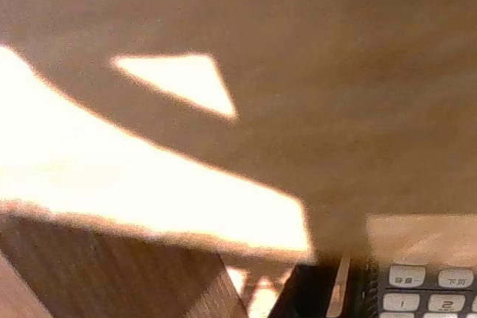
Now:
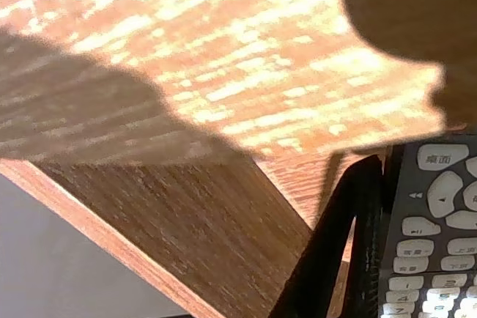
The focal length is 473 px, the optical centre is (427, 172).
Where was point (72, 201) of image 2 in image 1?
[4, 270]
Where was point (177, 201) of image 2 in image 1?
[127, 281]
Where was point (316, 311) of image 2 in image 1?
on the gripper
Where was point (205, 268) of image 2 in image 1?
out of view
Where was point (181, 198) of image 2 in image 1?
[132, 277]
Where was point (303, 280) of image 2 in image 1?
on the gripper
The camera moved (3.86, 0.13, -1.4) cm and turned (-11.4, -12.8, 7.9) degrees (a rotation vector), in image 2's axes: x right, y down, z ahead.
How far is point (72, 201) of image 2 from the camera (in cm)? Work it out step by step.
Match in image 1: (4, 270)
Lens distortion: too large to triangulate
Estimated depth ≈ 13.5 cm
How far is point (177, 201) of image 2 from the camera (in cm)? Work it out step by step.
Match in image 1: (127, 281)
Lens distortion: small
Without the rotation = (127, 281) rotated by (11.4, 12.8, -7.9) degrees = (274, 207)
Shift in x = 274 - 177 = 97 px
Pixels from centre = 274 - 427 = -153 px
Depth = (focal length * move right - pixels from centre * move ahead) / shift = (473 * 3.86 - (-153) * (-1.4)) / 97 = (1825.78 - 214.2) / 97 = 1611.58 / 97 = 16.6 cm
